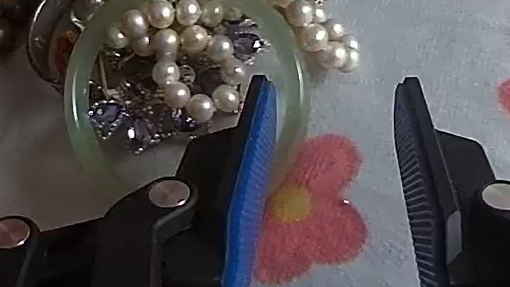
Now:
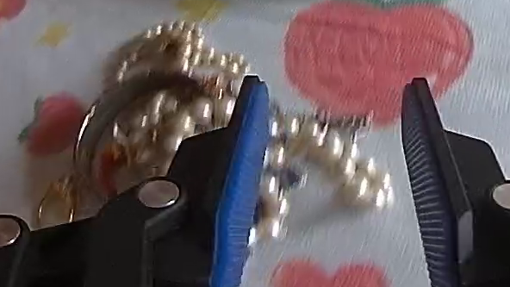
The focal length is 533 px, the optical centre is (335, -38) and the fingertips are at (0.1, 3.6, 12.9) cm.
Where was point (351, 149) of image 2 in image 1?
[317, 14]
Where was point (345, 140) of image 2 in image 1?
[310, 6]
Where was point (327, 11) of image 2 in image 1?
out of view
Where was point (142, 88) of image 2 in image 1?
out of view
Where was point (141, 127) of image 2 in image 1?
[96, 7]
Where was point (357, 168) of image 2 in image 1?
[322, 33]
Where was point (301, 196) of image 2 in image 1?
[261, 62]
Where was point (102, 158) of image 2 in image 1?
[58, 43]
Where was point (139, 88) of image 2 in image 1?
out of view
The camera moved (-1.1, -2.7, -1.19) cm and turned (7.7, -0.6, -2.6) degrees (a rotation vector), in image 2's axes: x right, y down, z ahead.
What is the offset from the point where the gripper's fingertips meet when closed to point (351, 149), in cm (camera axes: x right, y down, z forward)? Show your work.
Match in image 1: (317, 14)
Lens distortion: too large to triangulate
Depth by eye ≈ 17.9 cm
Right of the camera ≈ 0.6 cm
Down from the camera ≈ 6.6 cm
Offset = (right, down, depth) - fingertips = (0.6, 6.6, 17.9) - (0.1, 3.6, 12.9) = (0.5, 3.0, 5.0) cm
Would closing now pinch that exact spot? no
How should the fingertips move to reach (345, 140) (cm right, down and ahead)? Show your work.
Match in image 1: (310, 6)
Lens distortion: too large to triangulate
Depth by eye ≈ 18.3 cm
Right of the camera ≈ 0.3 cm
Down from the camera ≈ 6.4 cm
Offset = (right, down, depth) - fingertips = (0.3, 6.4, 18.3) - (0.1, 3.6, 12.9) = (0.2, 2.8, 5.4) cm
Would closing now pinch that exact spot? no
